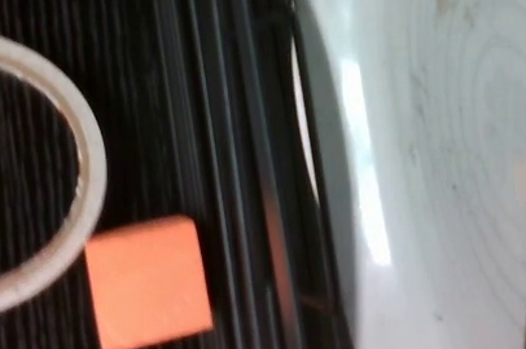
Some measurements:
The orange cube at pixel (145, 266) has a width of 3.7 cm.
